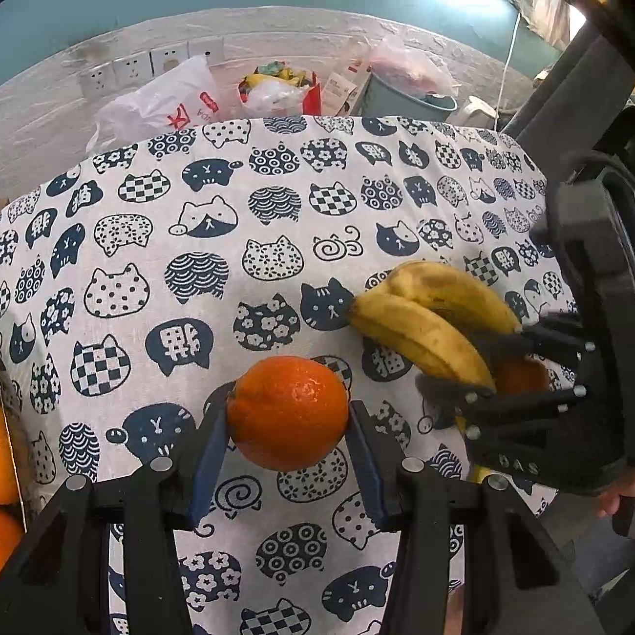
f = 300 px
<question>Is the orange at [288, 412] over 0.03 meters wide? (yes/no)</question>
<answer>Yes</answer>
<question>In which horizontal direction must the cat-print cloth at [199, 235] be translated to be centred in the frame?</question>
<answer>Right</answer>
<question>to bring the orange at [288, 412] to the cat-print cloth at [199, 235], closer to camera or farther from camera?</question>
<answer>Farther</answer>
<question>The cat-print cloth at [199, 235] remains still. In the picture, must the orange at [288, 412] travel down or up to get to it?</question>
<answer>Up</answer>
